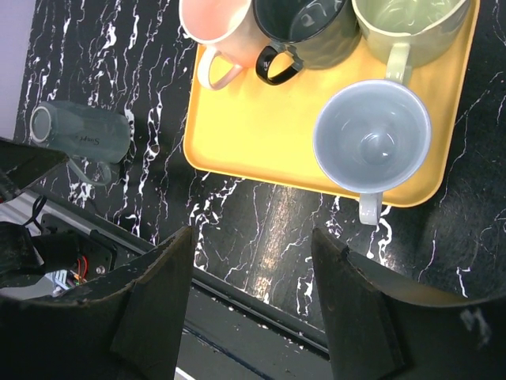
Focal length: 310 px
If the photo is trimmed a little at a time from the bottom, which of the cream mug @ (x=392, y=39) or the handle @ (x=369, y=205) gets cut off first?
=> the handle
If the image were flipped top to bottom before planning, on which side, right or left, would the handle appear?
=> right
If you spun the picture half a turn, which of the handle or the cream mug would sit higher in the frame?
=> the handle
